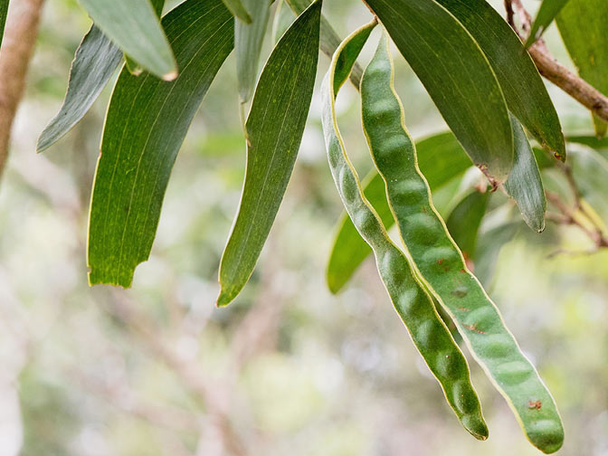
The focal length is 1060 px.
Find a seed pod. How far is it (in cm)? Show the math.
Position in the image: (449, 261)
Endpoints: (364, 76), (548, 451)
Size in pixels = sqrt((548 - 364)^2 + (451 - 76)^2) = 418 px
True size ≈ 12.3 cm
Distance = focal length * true size / size in pixels = 1060 * 12.3 / 418 = 31.2 cm
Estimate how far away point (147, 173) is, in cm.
33.9
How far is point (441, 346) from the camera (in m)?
0.31
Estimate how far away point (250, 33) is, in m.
0.27
